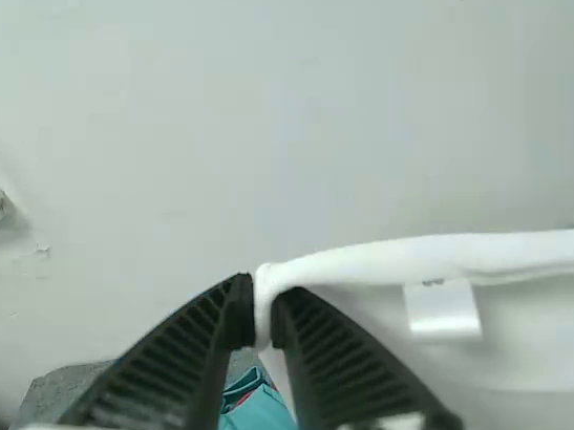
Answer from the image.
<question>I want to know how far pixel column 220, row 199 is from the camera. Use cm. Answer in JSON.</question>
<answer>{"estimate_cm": 46.4}</answer>
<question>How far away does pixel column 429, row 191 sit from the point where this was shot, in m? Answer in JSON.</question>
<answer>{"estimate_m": 0.495}</answer>
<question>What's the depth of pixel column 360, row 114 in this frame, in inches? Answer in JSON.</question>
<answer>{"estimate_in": 17.0}</answer>
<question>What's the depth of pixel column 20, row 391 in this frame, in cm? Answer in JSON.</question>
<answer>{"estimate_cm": 58.2}</answer>
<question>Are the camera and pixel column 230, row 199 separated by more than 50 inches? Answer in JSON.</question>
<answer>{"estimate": false}</answer>
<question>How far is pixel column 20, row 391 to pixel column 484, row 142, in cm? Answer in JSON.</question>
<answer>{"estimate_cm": 60.1}</answer>
